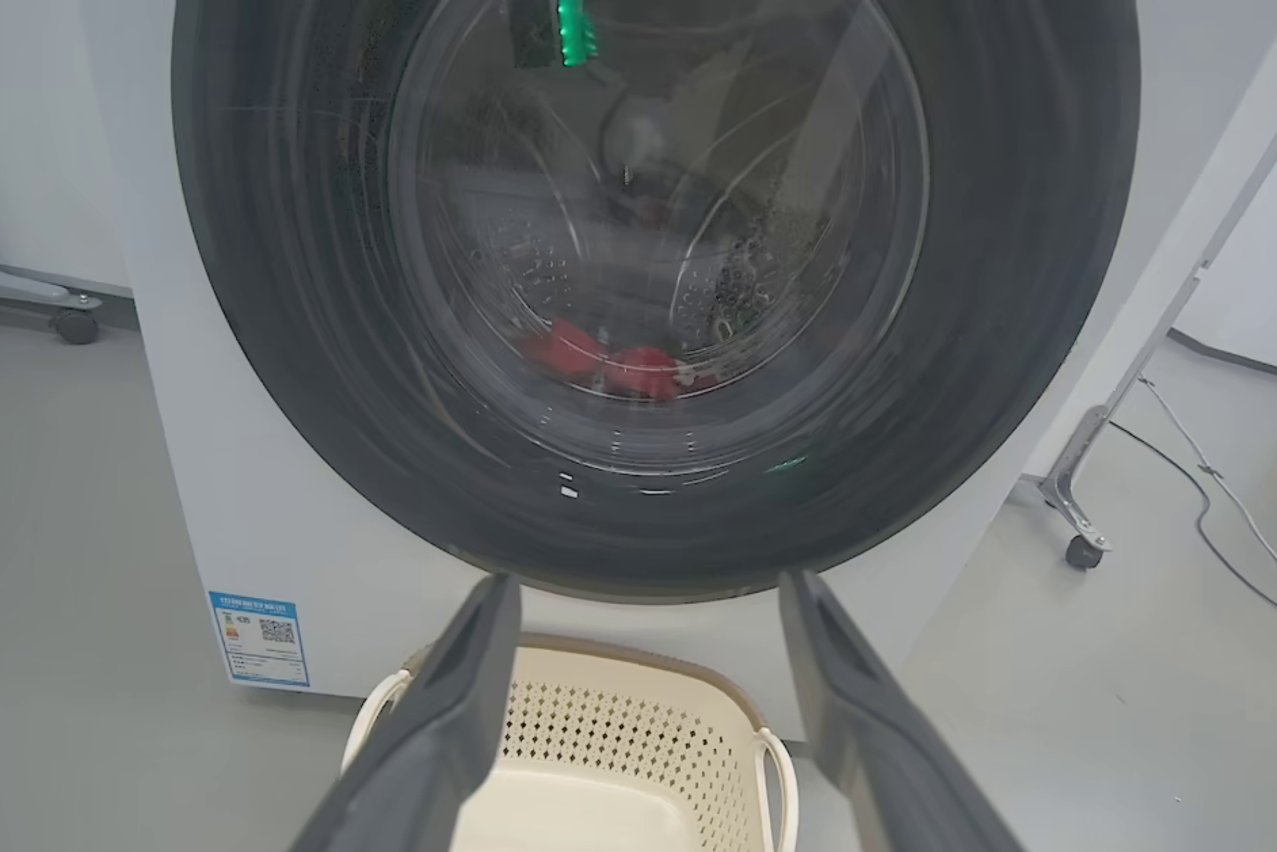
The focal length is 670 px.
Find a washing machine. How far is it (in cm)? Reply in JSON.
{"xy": [617, 273], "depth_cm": 42.3}
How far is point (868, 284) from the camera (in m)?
0.379
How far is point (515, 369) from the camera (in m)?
0.427
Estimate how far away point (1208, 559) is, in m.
1.165
